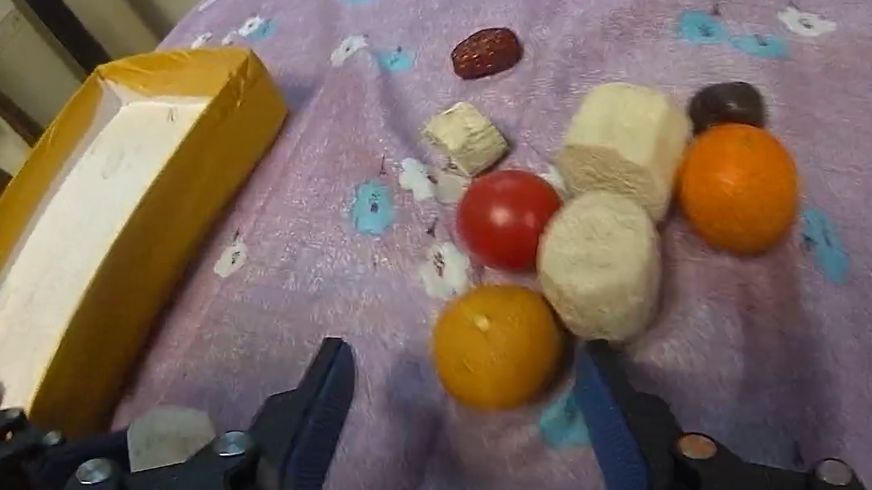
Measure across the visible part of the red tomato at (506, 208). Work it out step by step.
True size ≈ 2.8 cm
Endpoints: (484, 265), (522, 171)
Size in the image = √((522 − 484)² + (265 − 171)²) = 101 px
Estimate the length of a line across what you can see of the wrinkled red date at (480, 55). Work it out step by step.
True size ≈ 3.0 cm
Endpoints: (452, 66), (520, 40)
Size in the image = √((520 − 452)² + (66 − 40)²) = 73 px
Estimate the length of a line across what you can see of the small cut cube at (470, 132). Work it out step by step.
True size ≈ 1.8 cm
Endpoints: (448, 157), (486, 116)
Size in the image = √((486 − 448)² + (157 − 116)²) = 56 px
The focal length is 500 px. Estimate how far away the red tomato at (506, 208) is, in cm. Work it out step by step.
Distance from the camera = focal length × true size ÷ size in the image = 500 × 2.8 ÷ 101 = 13.9 cm
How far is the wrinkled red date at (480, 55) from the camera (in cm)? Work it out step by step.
Distance from the camera = focal length × true size ÷ size in the image = 500 × 3.0 ÷ 73 = 20.5 cm
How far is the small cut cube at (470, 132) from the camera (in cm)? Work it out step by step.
Distance from the camera = focal length × true size ÷ size in the image = 500 × 1.8 ÷ 56 = 16.1 cm
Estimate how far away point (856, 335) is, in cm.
9.8
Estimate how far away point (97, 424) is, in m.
0.159
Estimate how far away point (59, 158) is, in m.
0.296
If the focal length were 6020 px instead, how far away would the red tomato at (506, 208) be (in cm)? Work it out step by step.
Distance from the camera = focal length × true size ÷ size in the image = 6020 × 2.8 ÷ 101 = 166.9 cm
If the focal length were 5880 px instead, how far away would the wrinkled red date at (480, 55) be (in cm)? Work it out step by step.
Distance from the camera = focal length × true size ÷ size in the image = 5880 × 3.0 ÷ 73 = 241.6 cm
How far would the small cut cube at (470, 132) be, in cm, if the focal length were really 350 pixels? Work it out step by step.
Distance from the camera = focal length × true size ÷ size in the image = 350 × 1.8 ÷ 56 = 11.2 cm
